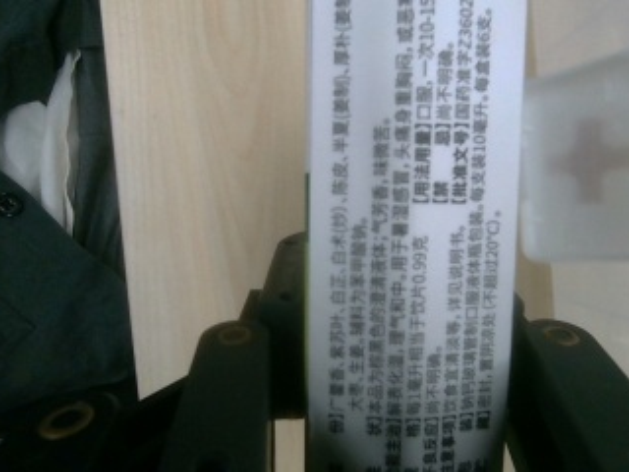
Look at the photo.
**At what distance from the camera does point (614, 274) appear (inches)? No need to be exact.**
About 9 in from the camera.

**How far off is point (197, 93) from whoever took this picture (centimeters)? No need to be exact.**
21 cm or so.

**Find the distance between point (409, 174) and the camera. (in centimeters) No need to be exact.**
About 6 cm from the camera.

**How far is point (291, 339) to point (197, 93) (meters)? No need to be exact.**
Looks like 0.17 m.

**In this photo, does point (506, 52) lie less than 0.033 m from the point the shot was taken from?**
No

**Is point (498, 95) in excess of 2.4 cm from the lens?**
Yes

